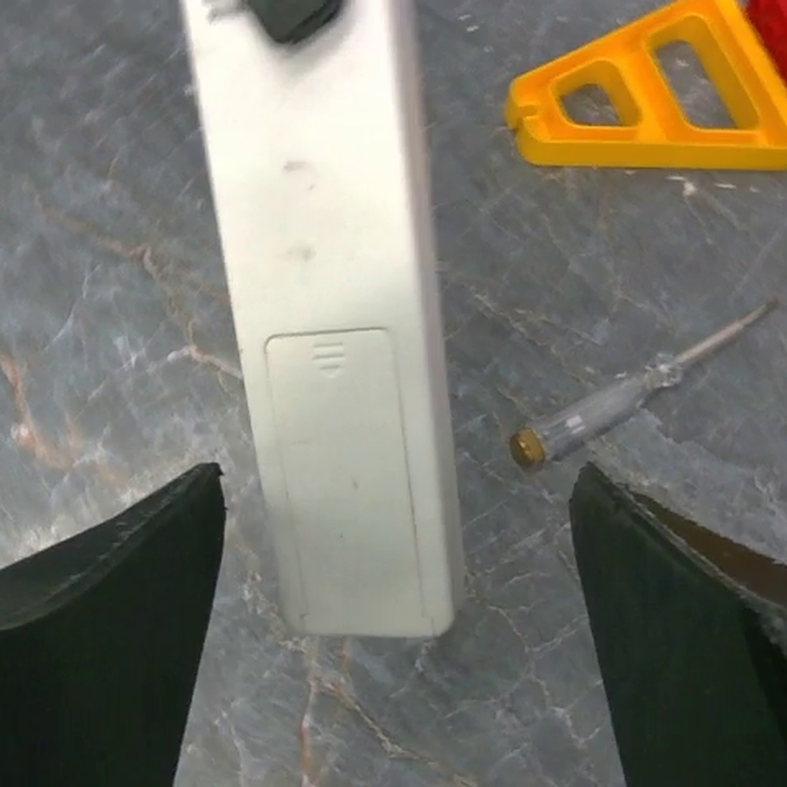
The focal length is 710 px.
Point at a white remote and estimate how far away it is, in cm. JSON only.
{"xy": [313, 102], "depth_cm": 11.4}
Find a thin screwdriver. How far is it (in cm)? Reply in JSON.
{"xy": [559, 433], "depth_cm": 25.9}
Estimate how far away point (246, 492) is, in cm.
25.3
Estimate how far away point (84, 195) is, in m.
0.286
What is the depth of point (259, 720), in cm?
23.0
